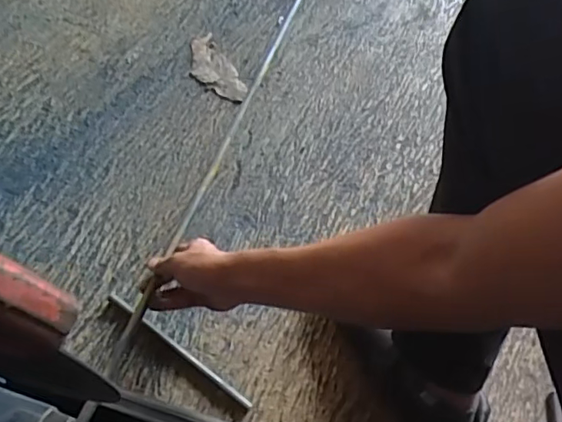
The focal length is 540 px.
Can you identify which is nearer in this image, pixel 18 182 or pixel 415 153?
pixel 18 182

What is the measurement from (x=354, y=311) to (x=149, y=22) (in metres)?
0.706

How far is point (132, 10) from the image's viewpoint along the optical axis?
95.9 cm

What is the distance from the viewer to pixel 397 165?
0.816 m

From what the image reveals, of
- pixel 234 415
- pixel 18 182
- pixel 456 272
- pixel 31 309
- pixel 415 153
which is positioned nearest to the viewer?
pixel 31 309

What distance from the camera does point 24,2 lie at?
3.090 feet

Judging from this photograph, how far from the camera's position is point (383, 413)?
0.638 meters

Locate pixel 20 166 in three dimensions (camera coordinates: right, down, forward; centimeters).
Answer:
(-37.4, -6.3, 76.8)

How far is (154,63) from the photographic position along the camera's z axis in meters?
0.883

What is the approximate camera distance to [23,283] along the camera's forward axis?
0.703 feet

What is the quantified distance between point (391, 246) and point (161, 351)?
348mm

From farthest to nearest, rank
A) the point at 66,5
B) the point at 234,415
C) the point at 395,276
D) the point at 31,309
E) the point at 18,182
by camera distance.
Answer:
the point at 66,5 → the point at 18,182 → the point at 234,415 → the point at 395,276 → the point at 31,309

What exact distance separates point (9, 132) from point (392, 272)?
0.643 m

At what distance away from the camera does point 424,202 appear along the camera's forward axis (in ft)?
2.582

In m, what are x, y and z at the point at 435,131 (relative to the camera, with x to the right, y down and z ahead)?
(0.247, -0.127, 0.856)

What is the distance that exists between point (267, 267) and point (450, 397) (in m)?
0.234

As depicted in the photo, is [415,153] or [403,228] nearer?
[403,228]

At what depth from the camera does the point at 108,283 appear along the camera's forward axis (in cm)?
69.1

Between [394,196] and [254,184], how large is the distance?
206 mm

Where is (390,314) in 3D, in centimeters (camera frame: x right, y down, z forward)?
(8.7, 8.3, 42.8)

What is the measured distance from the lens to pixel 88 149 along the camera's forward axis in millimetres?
791

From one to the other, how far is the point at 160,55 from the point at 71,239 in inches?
13.87

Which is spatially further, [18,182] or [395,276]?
[18,182]
